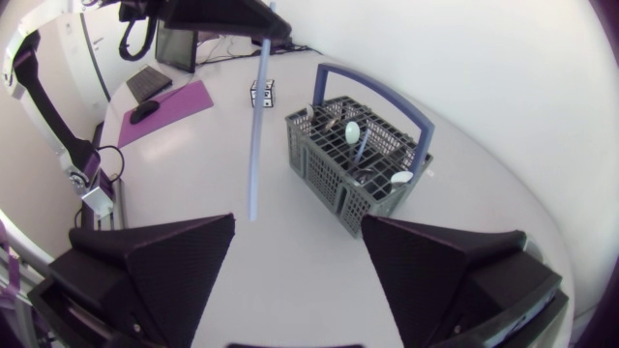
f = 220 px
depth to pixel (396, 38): 24.0 in
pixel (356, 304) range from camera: 10.5 in
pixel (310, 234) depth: 13.8 in
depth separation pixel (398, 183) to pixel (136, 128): 11.7 in
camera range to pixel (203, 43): 47.5 in
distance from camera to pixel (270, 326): 9.7 in
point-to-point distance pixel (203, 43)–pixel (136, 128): 37.1 in
